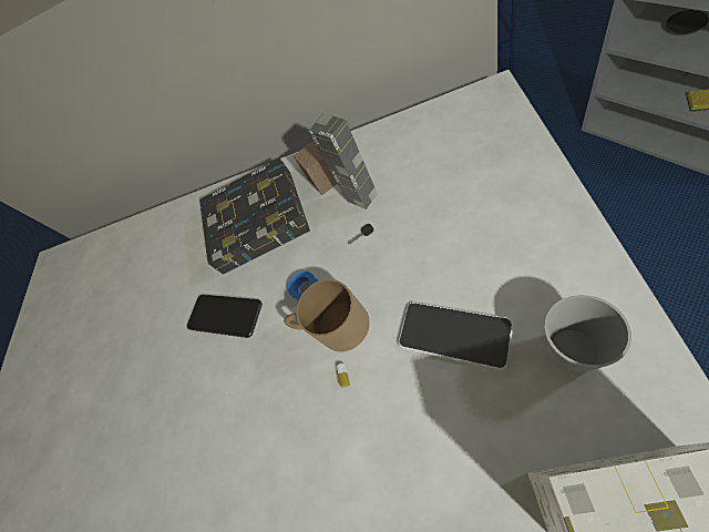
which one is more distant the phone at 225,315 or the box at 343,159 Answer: the phone
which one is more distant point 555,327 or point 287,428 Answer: point 287,428
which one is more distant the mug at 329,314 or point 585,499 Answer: the mug at 329,314
